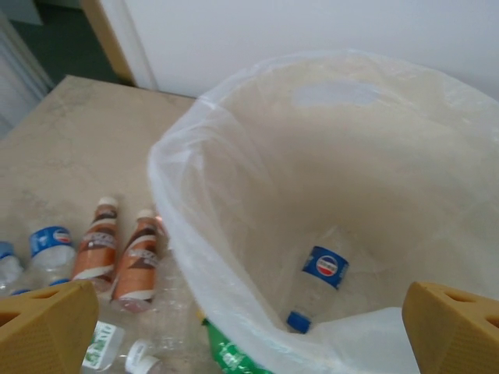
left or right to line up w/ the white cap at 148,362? left
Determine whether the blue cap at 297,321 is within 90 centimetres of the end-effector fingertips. yep
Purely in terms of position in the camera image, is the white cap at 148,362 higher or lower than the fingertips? lower
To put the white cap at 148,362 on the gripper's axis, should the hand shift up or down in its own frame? down
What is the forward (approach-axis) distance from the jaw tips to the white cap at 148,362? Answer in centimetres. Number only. 17
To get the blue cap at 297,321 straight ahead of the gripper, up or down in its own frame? down
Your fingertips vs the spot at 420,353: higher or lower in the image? higher
